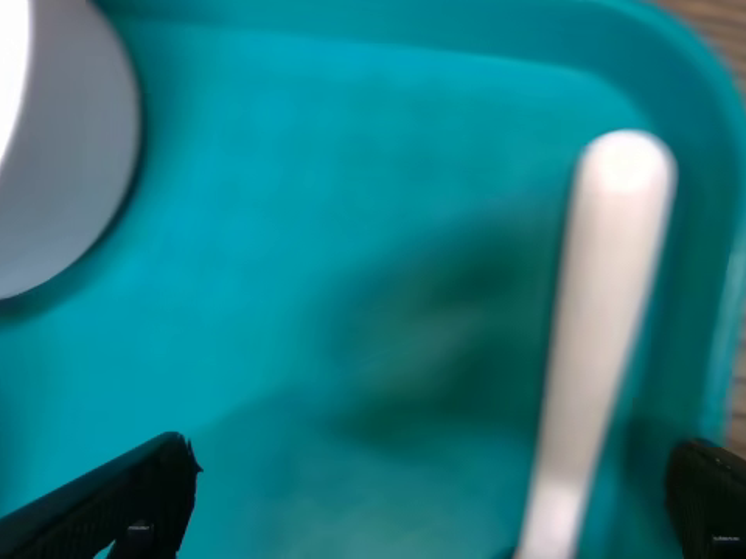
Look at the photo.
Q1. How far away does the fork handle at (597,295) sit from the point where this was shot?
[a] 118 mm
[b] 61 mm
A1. [a]

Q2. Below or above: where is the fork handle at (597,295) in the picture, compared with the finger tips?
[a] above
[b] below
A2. [a]

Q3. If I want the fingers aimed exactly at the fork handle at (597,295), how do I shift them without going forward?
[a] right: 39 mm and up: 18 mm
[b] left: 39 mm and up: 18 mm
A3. [a]

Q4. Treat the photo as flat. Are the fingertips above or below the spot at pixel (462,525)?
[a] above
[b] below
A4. [a]

